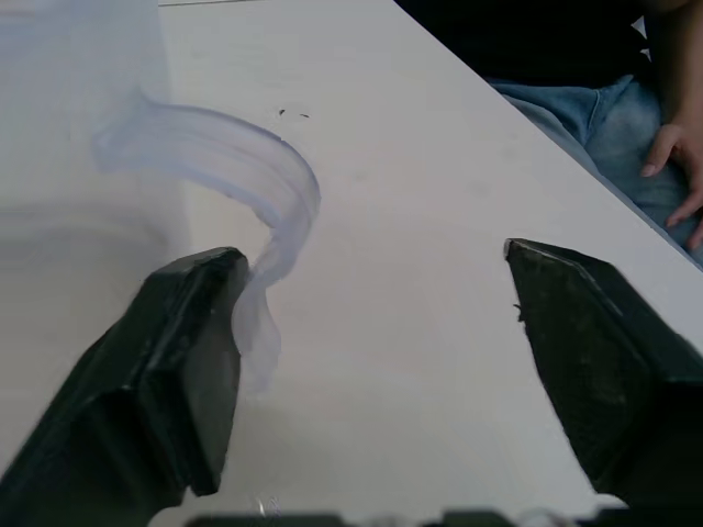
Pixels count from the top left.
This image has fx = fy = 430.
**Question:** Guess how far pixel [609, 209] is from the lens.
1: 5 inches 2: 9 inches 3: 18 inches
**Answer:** 2

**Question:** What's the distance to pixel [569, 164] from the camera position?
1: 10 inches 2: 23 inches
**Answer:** 1

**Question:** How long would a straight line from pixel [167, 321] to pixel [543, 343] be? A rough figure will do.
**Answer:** 3 inches

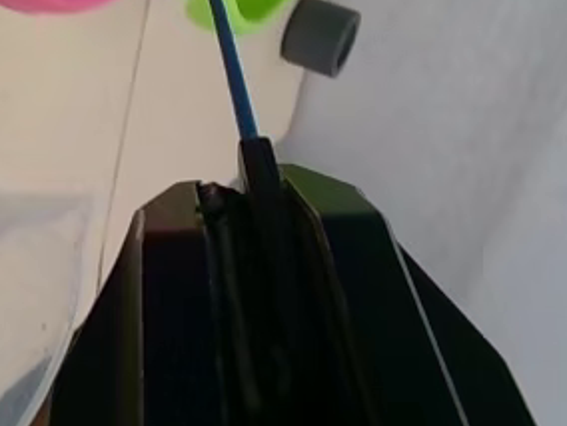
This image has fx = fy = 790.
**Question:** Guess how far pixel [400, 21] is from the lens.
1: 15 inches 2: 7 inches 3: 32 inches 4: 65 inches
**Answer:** 3

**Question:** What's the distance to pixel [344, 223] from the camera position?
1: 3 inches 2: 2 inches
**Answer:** 1

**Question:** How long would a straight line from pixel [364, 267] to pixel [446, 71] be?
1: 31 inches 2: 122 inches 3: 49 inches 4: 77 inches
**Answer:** 1

